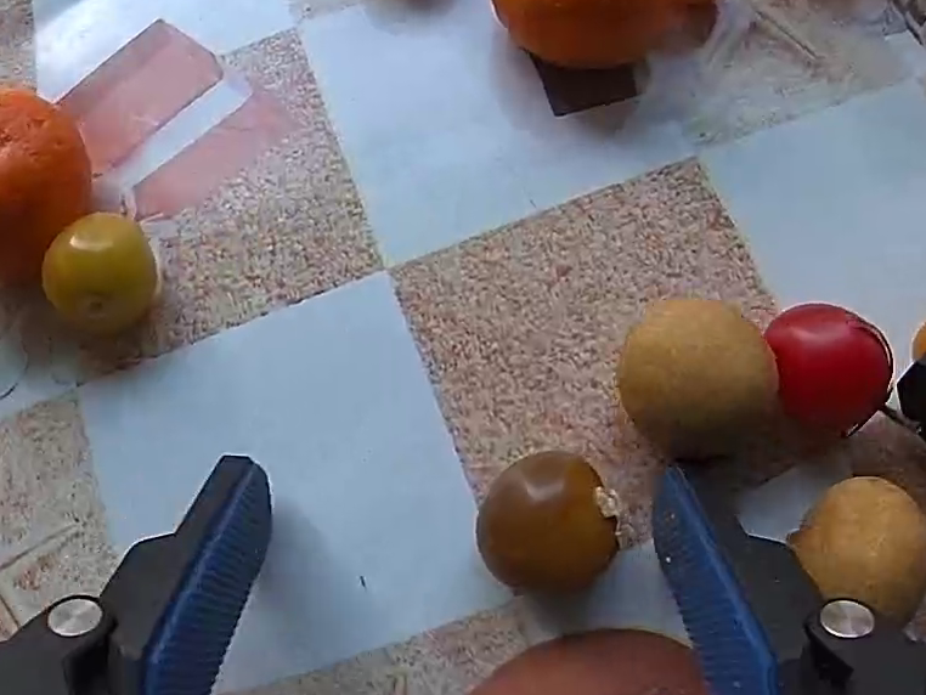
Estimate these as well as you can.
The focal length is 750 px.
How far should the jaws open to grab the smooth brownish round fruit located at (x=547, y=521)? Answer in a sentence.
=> I'd estimate 0.021 m.
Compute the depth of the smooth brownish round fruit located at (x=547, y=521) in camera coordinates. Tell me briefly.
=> Roughly 0.105 m.
